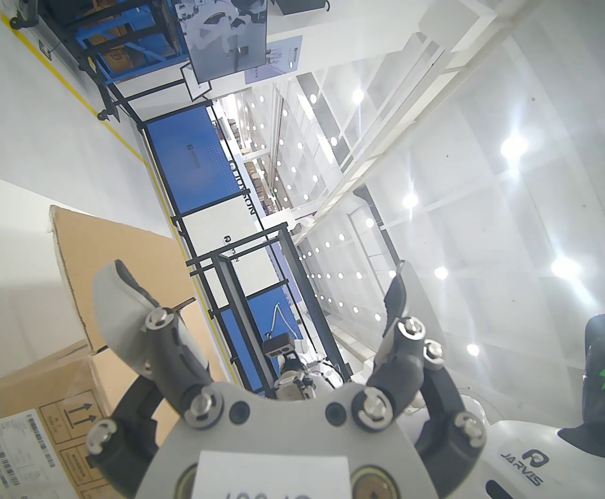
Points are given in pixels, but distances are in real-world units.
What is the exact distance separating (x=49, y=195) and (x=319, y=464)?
1.762 metres

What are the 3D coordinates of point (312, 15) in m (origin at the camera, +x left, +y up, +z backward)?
(-0.312, 3.166, -2.813)

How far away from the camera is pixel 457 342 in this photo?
16.434ft

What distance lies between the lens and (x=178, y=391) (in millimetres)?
62

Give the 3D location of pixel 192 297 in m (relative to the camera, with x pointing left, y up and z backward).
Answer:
(0.192, -0.088, -0.446)

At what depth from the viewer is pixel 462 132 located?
14.090 feet

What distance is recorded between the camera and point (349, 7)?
112.80 inches

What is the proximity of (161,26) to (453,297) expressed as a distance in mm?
6440

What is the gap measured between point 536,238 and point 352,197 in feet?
12.643

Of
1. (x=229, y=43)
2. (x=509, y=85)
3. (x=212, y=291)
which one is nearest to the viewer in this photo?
(x=229, y=43)

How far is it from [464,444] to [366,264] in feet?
21.459

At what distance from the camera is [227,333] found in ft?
10.220

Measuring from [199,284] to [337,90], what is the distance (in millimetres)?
4712

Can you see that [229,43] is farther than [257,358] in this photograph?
Yes

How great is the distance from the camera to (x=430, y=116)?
187.02 inches

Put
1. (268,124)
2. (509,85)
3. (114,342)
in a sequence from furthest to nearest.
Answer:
(268,124) > (509,85) > (114,342)

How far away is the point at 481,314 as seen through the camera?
450.7cm

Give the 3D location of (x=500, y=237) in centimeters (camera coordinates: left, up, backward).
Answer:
(-403.1, 30.8, -411.8)

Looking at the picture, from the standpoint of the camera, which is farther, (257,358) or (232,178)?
(232,178)

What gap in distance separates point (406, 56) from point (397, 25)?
113.8 cm

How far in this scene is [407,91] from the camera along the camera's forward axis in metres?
4.400

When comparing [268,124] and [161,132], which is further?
[268,124]

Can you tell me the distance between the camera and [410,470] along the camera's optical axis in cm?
4.6
